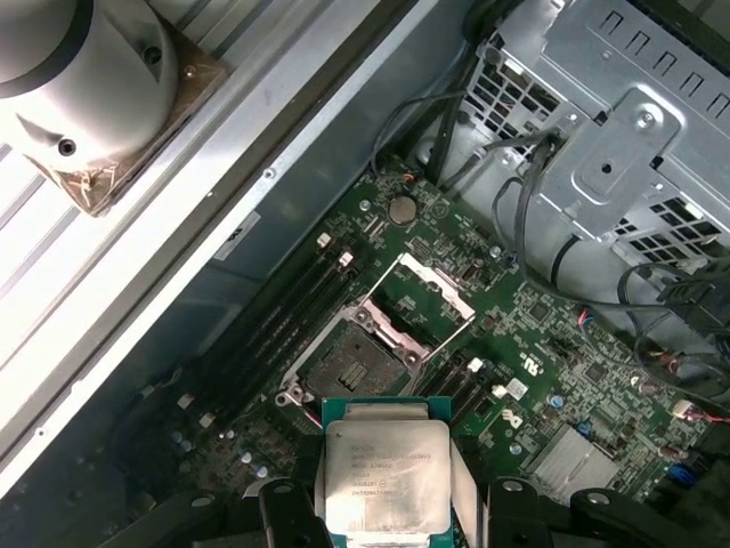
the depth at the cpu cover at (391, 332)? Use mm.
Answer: The cpu cover at (391, 332) sits about 318 millimeters away.
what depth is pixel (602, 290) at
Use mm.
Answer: Around 339 millimeters.
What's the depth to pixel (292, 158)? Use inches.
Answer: About 7.3 inches.
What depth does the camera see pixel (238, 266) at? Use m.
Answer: It's about 0.259 meters away.
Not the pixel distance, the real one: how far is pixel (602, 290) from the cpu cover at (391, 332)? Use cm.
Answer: ~16.4 centimeters
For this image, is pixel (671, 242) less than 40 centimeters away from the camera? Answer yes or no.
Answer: Yes.
